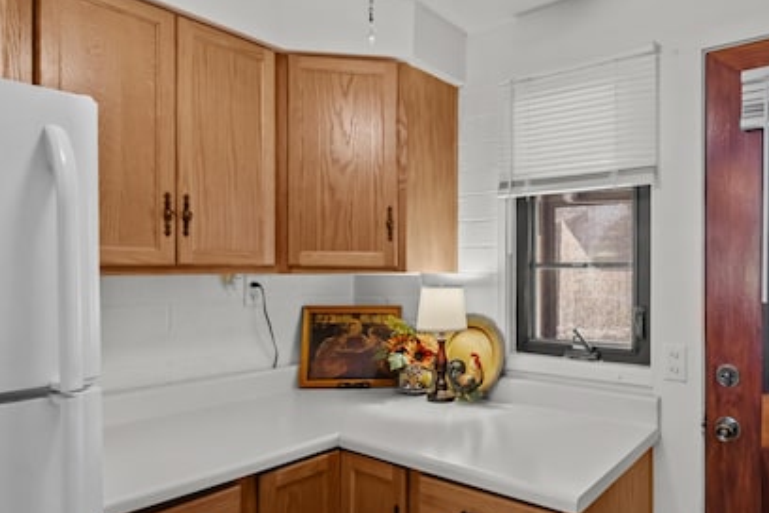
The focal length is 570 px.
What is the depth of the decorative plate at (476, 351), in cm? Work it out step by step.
Edges: (474, 313), (474, 400)
True size ≈ 33.0 cm
Apparent size = 400 - 313 = 87 px
Depth = focal length * true size / apparent size = 570 * 33.0 / 87 = 216.2 cm
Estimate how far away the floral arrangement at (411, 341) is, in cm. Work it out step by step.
Edges: (399, 317), (399, 371)
True size ≈ 21.6 cm
Apparent size = 371 - 317 = 54 px
Depth = focal length * true size / apparent size = 570 * 21.6 / 54 = 228.0 cm
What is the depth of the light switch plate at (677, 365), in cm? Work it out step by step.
Edges: (675, 343), (675, 382)
True size ≈ 12.1 cm
Apparent size = 382 - 343 = 39 px
Depth = focal length * true size / apparent size = 570 * 12.1 / 39 = 176.8 cm
